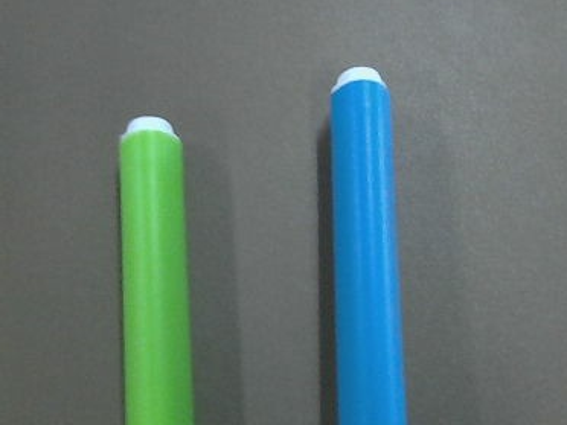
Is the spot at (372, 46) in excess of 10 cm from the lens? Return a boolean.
True
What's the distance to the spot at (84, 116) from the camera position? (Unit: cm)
19.4 cm.
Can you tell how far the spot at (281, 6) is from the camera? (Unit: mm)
205 mm.
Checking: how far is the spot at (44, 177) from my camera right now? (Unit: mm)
189 mm.
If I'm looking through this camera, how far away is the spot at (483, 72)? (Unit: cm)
19.8 cm.
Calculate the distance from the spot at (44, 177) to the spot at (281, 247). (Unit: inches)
2.6 in.
